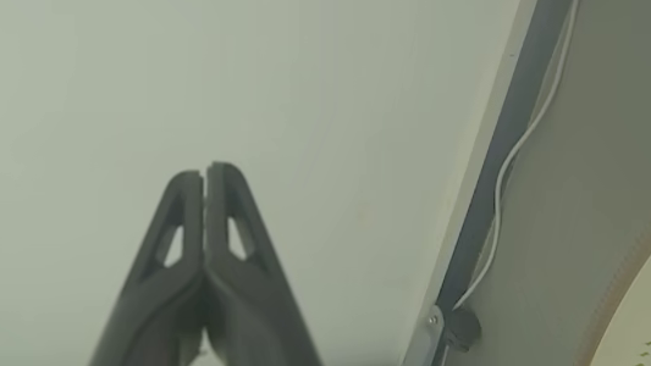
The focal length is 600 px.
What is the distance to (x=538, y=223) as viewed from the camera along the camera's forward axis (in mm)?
868

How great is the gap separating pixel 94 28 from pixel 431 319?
0.69 metres

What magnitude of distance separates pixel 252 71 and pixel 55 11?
0.24 m

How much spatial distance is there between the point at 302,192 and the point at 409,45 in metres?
0.24

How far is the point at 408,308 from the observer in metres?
1.03

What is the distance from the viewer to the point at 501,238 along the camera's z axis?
946 millimetres

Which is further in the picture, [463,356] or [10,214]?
[463,356]

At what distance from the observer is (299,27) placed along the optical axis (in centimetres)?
71.3

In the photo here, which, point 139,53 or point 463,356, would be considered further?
point 463,356

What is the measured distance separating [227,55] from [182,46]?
55mm

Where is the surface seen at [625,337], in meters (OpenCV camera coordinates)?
(0.226, 0.117, 0.528)

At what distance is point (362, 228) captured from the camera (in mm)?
912

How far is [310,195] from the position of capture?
85.5 centimetres

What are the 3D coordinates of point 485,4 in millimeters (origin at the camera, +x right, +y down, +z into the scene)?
(189, -217, 767)

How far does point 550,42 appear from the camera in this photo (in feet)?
2.66

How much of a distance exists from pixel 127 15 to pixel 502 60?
0.47m

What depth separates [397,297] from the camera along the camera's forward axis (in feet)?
3.31

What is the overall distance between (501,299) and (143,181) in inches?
21.34

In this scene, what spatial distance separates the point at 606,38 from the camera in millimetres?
733

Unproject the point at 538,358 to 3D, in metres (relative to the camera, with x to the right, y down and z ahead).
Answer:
(0.268, 0.226, 0.876)
